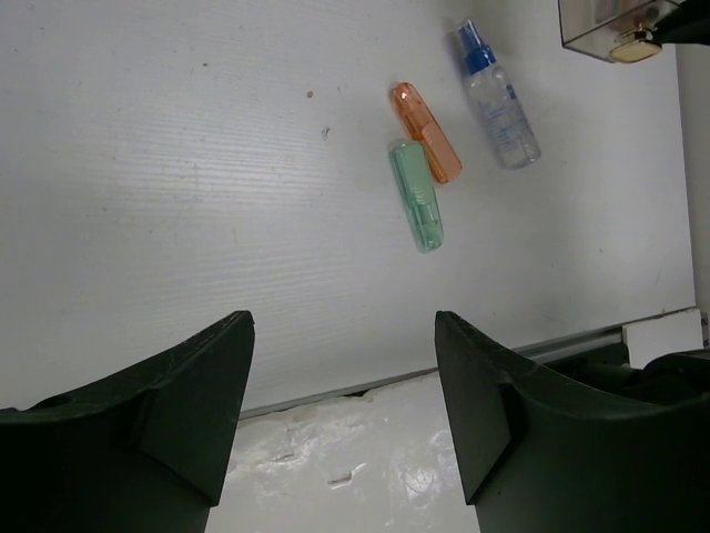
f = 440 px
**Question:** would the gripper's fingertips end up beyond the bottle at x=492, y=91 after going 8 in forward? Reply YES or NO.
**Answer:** NO.

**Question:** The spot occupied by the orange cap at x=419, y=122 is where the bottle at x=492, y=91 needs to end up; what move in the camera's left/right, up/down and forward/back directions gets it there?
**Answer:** Left: 2.6 in; down: 1.5 in; back: 1.2 in.

